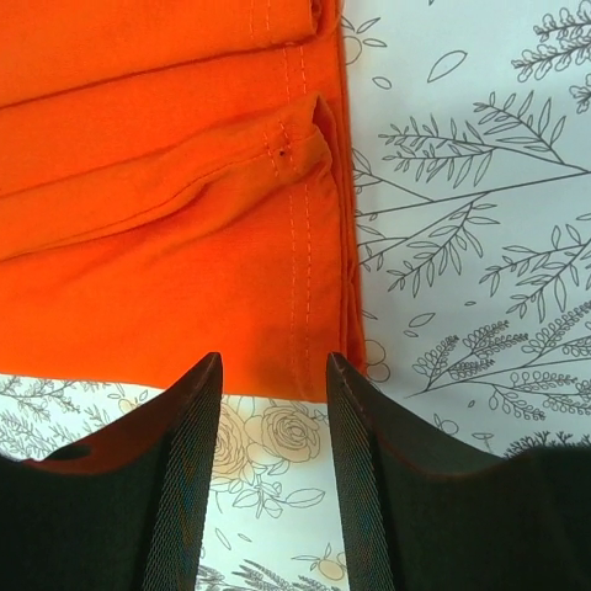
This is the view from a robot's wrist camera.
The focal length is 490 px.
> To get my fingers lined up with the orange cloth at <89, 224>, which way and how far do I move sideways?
I'd say 73 mm to the left.
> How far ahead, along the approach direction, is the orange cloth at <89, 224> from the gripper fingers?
63 mm or so.
